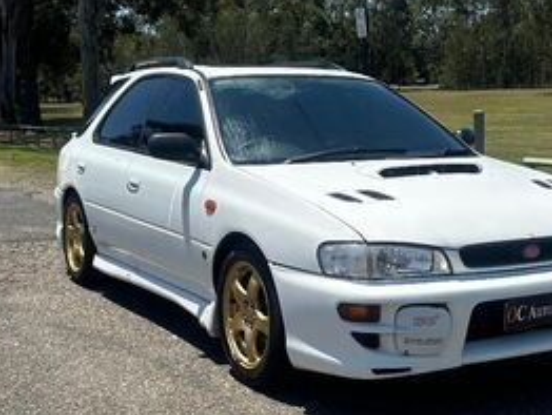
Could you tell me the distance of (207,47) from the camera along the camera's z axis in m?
78.8

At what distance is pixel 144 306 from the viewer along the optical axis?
723 cm

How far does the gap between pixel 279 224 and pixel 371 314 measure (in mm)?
733

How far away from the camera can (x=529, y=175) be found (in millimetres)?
5667

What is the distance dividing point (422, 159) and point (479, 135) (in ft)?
12.7

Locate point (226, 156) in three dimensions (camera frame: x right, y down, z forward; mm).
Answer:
(-270, -279, 5776)

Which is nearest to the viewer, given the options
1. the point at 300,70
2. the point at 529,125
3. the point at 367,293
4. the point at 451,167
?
the point at 367,293

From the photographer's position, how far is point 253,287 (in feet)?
17.2

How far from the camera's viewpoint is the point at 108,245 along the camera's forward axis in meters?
7.29

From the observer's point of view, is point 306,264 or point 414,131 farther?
point 414,131

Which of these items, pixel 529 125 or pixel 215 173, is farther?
pixel 529 125

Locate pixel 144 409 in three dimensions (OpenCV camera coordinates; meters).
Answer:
(-0.63, 0.97, 5.04)

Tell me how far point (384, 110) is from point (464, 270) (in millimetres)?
2041

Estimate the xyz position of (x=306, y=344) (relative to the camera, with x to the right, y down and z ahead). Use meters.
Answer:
(0.14, 0.63, 4.75)

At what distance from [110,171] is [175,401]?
8.11ft

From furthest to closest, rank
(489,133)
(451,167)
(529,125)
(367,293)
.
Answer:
(529,125)
(489,133)
(451,167)
(367,293)

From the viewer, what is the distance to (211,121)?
6.08 meters

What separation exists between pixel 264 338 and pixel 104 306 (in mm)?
2361

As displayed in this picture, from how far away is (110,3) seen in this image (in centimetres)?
3879

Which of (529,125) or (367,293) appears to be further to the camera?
(529,125)

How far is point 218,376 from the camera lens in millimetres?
5519

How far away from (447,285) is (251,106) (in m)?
2.11

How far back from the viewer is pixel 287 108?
20.4 feet
